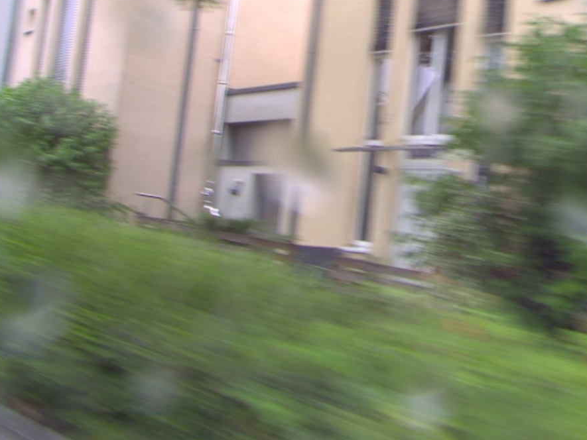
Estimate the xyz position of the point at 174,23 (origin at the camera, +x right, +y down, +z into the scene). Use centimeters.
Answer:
(-212, -348, 1267)

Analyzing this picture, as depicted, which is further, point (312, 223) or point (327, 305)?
point (312, 223)

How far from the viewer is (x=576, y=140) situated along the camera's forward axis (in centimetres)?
520

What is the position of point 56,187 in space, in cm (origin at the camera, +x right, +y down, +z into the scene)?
(-371, -51, 1154)

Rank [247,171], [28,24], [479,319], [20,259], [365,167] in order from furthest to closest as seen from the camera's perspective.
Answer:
[28,24] > [247,171] > [365,167] > [479,319] > [20,259]

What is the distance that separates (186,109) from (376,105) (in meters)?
3.99

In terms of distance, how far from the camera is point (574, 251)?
5557 millimetres

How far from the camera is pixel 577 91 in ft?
17.8

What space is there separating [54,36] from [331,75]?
690 centimetres

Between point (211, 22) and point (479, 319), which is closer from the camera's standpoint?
point (479, 319)

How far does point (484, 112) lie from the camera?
5.61m

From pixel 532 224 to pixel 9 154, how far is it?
27.0 ft

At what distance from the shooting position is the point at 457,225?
242 inches

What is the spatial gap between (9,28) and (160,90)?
5.53 m

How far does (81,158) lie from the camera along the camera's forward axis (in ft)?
36.7

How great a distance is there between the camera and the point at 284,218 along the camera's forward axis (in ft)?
37.6

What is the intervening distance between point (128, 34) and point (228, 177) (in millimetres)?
2951

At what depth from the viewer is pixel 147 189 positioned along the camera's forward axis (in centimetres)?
1258

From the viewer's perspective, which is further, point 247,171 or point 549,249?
point 247,171

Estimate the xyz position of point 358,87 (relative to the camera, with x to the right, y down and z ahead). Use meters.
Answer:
(1.03, -2.00, 10.25)

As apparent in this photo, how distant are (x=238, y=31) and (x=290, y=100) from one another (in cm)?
265

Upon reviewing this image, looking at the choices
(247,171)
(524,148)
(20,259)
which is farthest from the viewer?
(247,171)

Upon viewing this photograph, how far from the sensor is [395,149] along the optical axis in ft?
31.3
